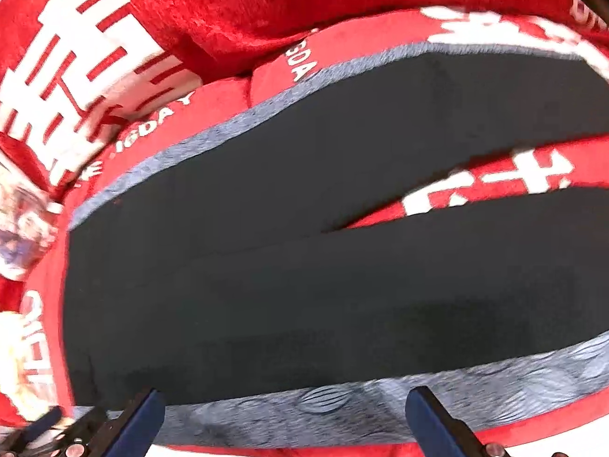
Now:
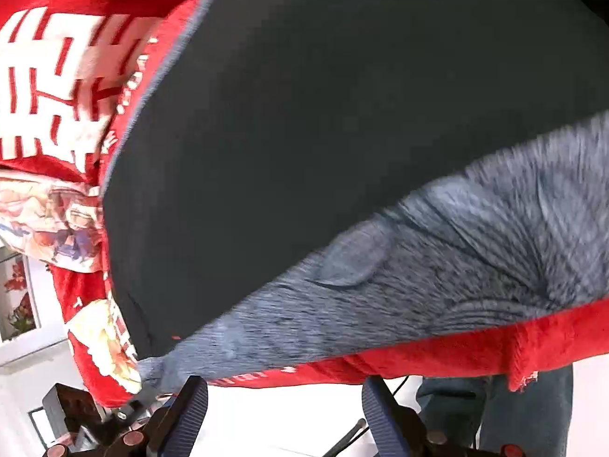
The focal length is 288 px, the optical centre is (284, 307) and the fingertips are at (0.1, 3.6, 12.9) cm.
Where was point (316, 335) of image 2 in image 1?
[282, 434]
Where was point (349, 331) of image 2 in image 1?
[308, 436]
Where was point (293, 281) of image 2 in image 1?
[275, 401]
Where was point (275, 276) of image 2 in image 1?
[262, 394]
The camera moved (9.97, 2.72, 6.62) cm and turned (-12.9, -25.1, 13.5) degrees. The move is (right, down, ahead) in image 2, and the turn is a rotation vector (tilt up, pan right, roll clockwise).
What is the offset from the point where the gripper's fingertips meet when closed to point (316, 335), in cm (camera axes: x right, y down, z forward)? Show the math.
Match in image 1: (282, 434)
Lens distortion: small
Without the rotation = (282, 434) rotated by (12.9, 25.1, -13.5) degrees = (436, 354)
Shift in x = 436 − 316 = 120 px
Pixels from centre = 436 − 284 = 152 px
Depth = (focal length × move right − pixels from centre × move ahead) / shift = (288 × 9.97 − 152 × 6.62) / 120 = (2871.36 − 1006.24) / 120 = 1865.12 / 120 = 15.5 cm
Right of the camera = (x − centre x) × depth / focal length = (316 − 284) × 15.5 / 288 = 1.7 cm
Down from the camera = (y − centre y) × depth / focal length = (335 − 307) × 15.5 / 288 = 1.5 cm
Offset = (right, down, depth) − fingertips = (1.7, 1.5, 15.5) − (0.1, 3.6, 12.9) = (1.6, -2.1, 2.6) cm
Between the fingers? no
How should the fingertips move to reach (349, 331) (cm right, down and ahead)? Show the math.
Match in image 1: (308, 436)
Lens distortion: small
Without the rotation = (308, 436) rotated by (12.9, 25.1, -13.5) degrees = (468, 353)
Shift in x = 468 − 349 = 119 px
Pixels from centre = 468 − 284 = 184 px
Depth = (focal length × move right − pixels from centre × move ahead) / shift = (288 × 9.97 − 184 × 6.62) / 119 = (2871.36 − 1218.08) / 119 = 1653.28 / 119 = 13.9 cm
Right of the camera = (x − centre x) × depth / focal length = (349 − 284) × 13.9 / 288 = 3.1 cm
Down from the camera = (y − centre y) × depth / focal length = (331 − 307) × 13.9 / 288 = 1.2 cm
Offset = (right, down, depth) − fingertips = (3.1, 1.2, 13.9) − (0.1, 3.6, 12.9) = (3.0, -2.4, 1.0) cm
Between the fingers? no
